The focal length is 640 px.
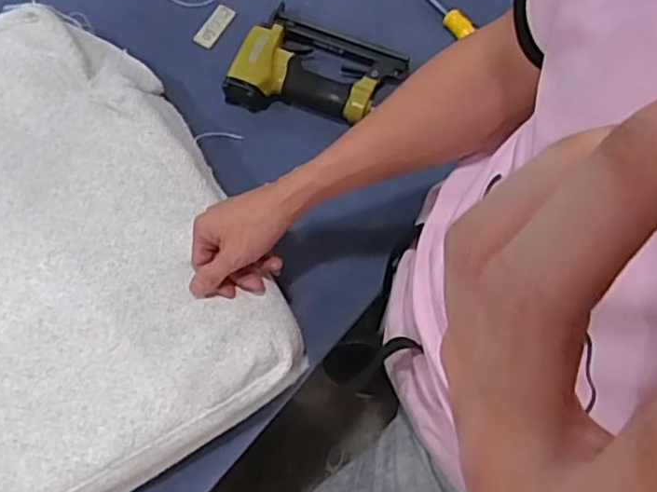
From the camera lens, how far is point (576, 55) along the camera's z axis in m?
0.282

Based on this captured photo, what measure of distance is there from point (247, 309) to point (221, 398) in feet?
0.274

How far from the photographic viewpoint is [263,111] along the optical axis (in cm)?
75.9

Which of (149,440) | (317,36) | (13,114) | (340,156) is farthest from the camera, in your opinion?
(317,36)

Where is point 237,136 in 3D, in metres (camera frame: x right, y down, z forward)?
(-0.110, -0.133, 0.753)

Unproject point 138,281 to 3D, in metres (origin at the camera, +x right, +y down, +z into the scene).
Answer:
(-0.188, 0.033, 0.631)

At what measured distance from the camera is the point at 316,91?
0.739 m

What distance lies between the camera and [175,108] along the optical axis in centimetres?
73.9

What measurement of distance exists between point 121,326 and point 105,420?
0.277ft

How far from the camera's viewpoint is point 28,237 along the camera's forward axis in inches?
25.05

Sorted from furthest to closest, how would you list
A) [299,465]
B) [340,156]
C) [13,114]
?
[299,465]
[13,114]
[340,156]

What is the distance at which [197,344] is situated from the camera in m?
0.619

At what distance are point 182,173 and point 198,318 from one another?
15.0 cm

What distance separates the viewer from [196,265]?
61.9 centimetres

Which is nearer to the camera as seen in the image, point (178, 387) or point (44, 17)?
point (178, 387)

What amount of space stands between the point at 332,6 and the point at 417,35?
0.114 metres

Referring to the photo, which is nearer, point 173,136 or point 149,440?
point 149,440

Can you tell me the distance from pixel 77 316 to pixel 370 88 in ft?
1.328

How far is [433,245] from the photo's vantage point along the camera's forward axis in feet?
1.684

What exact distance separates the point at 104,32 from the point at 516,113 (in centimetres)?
53.0

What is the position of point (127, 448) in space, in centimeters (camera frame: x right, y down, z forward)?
(-18.2, 17.9, 59.4)

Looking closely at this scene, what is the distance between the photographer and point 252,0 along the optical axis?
2.583ft

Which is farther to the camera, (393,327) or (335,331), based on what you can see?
(335,331)
